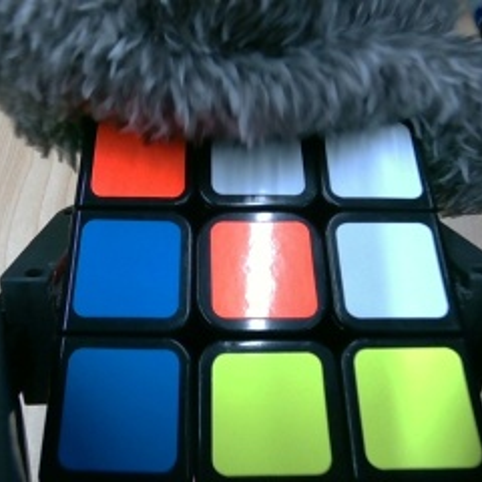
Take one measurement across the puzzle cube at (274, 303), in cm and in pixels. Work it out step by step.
Actual size ≈ 6.4 cm
Endpoints: (65, 303), (452, 303)
Size in pixels = 452 - 65 = 387 px
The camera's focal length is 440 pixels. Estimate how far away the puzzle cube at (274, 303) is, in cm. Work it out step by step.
Depth = focal length × actual size / size in pixels = 440 × 6.4 / 387 = 7.3 cm
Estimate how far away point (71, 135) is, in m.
0.084
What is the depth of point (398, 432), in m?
0.063
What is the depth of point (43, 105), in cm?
7.4
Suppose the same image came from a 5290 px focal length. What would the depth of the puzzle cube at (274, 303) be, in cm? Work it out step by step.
Depth = focal length × actual size / size in pixels = 5290 × 6.4 / 387 = 87.5 cm
